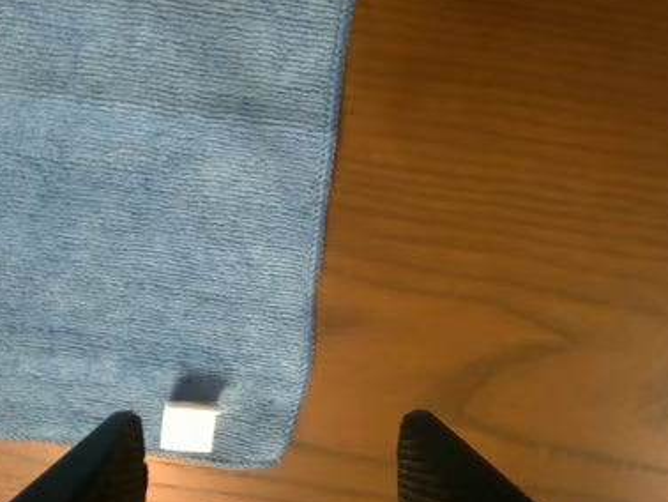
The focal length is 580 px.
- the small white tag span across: 0.02m
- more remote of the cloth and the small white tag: the small white tag
